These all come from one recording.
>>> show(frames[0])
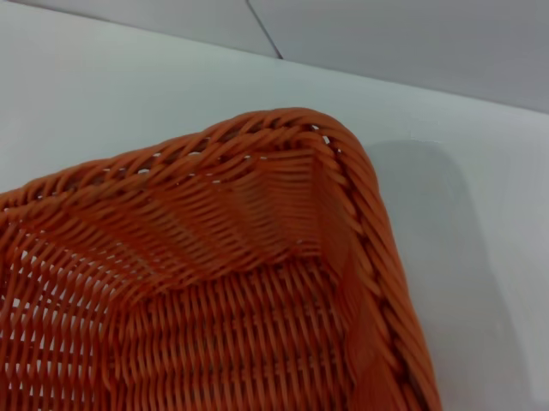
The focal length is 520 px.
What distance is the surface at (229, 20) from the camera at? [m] 0.329 m
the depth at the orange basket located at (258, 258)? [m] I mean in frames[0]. 0.269 m
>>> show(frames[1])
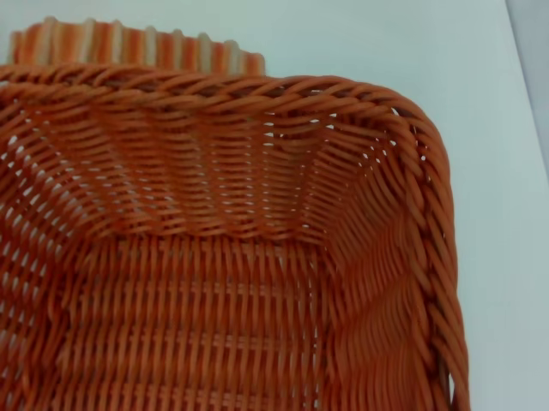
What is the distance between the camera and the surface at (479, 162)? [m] 0.376 m
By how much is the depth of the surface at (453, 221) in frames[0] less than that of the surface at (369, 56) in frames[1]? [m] 0.126 m
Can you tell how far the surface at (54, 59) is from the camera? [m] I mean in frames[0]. 0.437 m
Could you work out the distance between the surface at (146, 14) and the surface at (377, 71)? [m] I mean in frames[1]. 0.170 m
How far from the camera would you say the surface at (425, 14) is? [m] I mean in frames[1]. 0.429 m
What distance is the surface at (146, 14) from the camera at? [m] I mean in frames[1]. 0.365 m
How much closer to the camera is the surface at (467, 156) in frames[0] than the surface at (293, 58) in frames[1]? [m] 0.093 m
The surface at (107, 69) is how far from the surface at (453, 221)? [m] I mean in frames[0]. 0.288 m
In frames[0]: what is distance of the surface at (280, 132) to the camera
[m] 0.192 m
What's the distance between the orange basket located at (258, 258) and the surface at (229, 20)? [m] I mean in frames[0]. 0.158 m
